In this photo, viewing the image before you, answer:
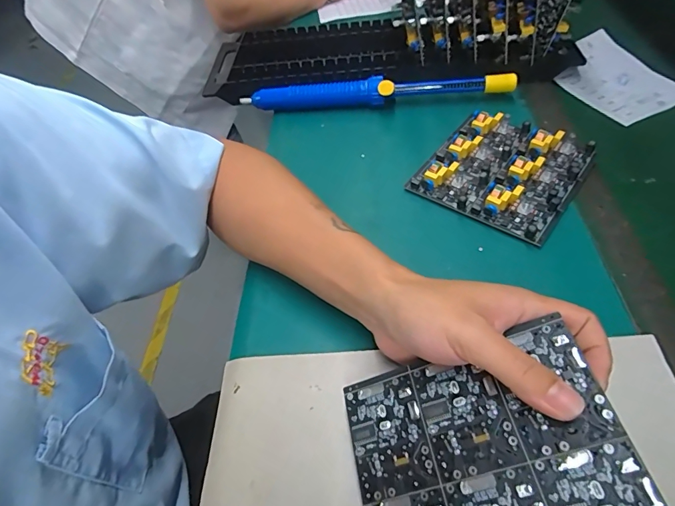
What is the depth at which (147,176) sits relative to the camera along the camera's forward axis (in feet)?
1.03

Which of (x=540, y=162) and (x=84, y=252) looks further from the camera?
(x=540, y=162)

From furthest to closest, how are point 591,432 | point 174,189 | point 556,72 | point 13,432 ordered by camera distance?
point 556,72 → point 174,189 → point 13,432 → point 591,432

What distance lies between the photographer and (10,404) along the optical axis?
0.735 feet

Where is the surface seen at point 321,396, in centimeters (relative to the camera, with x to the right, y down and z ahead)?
(-1.1, 10.2, 29.2)

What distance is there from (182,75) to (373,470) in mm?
798

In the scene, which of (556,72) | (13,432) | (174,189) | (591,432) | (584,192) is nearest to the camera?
(591,432)

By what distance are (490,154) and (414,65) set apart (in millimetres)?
164

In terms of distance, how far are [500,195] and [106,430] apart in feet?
1.19

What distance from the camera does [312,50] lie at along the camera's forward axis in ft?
1.82

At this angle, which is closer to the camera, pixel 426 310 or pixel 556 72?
pixel 426 310

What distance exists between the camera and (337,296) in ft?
0.96

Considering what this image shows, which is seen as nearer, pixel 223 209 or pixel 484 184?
pixel 223 209

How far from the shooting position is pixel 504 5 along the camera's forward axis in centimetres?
42.7

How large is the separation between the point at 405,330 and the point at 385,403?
0.168 feet

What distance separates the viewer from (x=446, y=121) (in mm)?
468

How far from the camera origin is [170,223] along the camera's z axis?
1.073 feet

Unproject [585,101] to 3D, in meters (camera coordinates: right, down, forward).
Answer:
(0.293, -0.179, 0.485)

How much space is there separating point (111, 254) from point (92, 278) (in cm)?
2.0

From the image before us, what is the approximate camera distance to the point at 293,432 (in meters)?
0.28

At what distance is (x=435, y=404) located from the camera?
241 millimetres

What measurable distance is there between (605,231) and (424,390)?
0.23m

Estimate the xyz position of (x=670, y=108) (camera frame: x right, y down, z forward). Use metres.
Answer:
(0.371, -0.161, 0.456)
